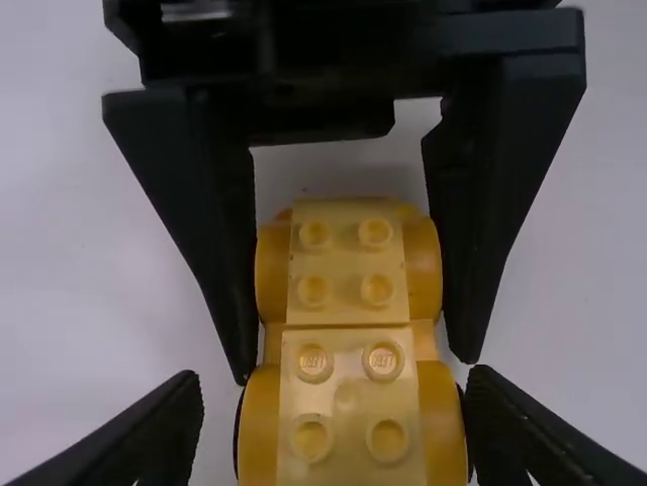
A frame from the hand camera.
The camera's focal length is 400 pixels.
<question>Quick one: depth of the spot at pixel [219, 429], in m? Roughly is fine. Number only.</question>
<answer>0.13</answer>
<question>From the camera, how far is the spot at pixel [468, 329], in m? Roughly is fine. Number only.</question>
<answer>0.11</answer>
<question>Please compare the spot at pixel [413, 259] and the spot at pixel [115, 395] and say which is nearer to the camera.</question>
<answer>spot at pixel [413, 259]</answer>
<question>Find the distance between the spot at pixel [471, 447] and the camera. Report lengths in m. Roughly is fine. Number only.</question>
<answer>0.09</answer>
<question>Find the depth of the spot at pixel [485, 282]. Report lengths in m. Roughly is fine. Number only.</question>
<answer>0.10</answer>
<question>Length of the straight line joining the spot at pixel [115, 395] and the spot at pixel [468, 329], in m? Roughly is fine. Number only.</question>
<answer>0.12</answer>
<question>Depth of the spot at pixel [275, 376] from the viewer, in m? Roughly is fine. Number only.</question>
<answer>0.10</answer>
